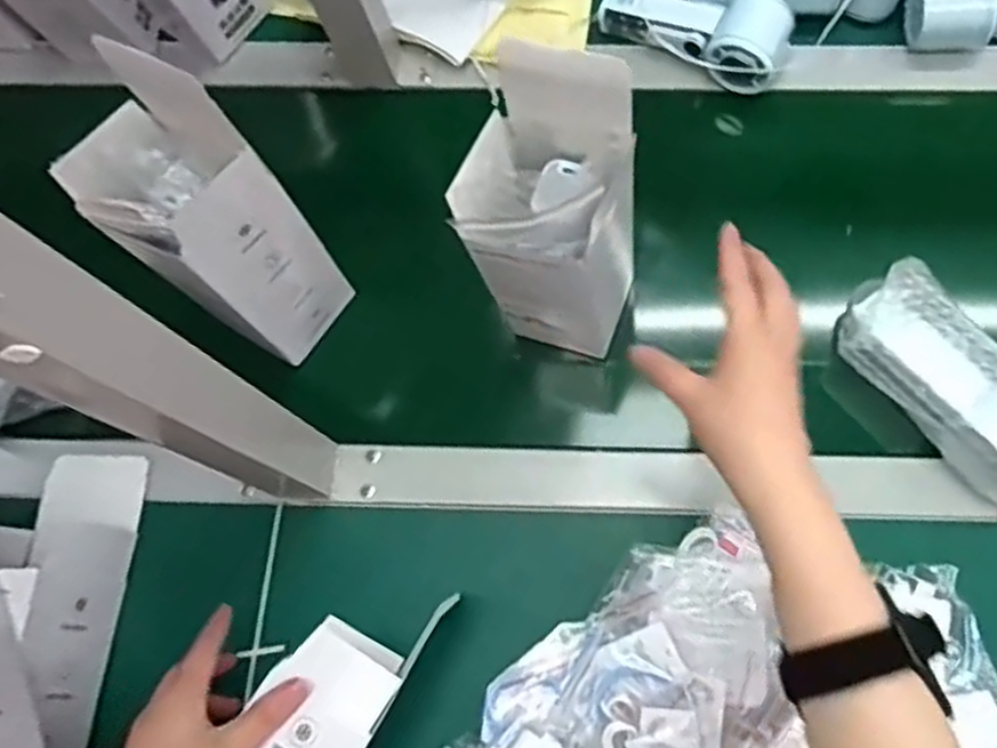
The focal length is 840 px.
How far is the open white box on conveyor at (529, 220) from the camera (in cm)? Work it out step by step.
Endpoints: (545, 46), (541, 344)
Real span ≈ 18.1 cm
Span in pixels = √((545 - 541)² + (344 - 46)²) = 298 px
Depth = focal length · real span / span in pixels = 840 · 18.1 / 298 = 51.0 cm
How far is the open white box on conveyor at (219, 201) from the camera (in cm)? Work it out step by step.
Endpoints: (94, 37), (299, 365)
Real span ≈ 24.7 cm
Span in pixels = √((299 - 94)² + (365 - 37)²) = 387 px
Depth = focal length · real span / span in pixels = 840 · 24.7 / 387 = 53.6 cm
